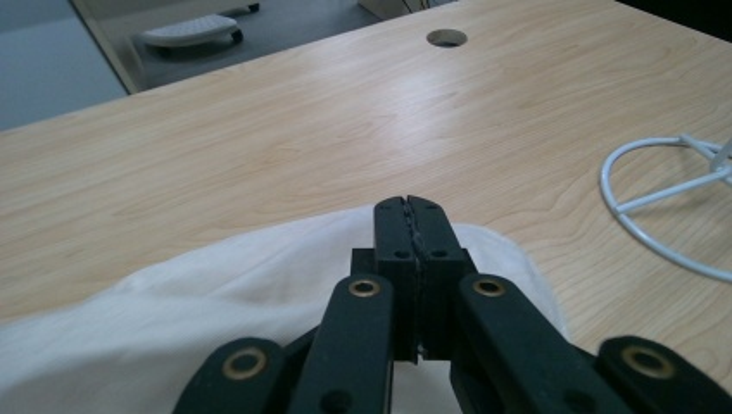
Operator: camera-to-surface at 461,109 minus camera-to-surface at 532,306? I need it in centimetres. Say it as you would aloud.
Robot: Twenty-nine centimetres.
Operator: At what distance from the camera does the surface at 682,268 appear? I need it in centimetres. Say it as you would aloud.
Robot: Twenty-four centimetres.
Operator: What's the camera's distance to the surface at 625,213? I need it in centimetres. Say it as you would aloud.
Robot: Twenty-seven centimetres.
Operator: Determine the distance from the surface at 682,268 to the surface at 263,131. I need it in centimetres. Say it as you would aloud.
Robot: Thirty-four centimetres.
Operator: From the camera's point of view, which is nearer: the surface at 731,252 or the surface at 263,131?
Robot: The surface at 731,252.
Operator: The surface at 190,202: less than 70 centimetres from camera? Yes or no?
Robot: Yes.
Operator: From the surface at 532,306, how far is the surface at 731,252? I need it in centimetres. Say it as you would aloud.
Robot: Twenty-seven centimetres.
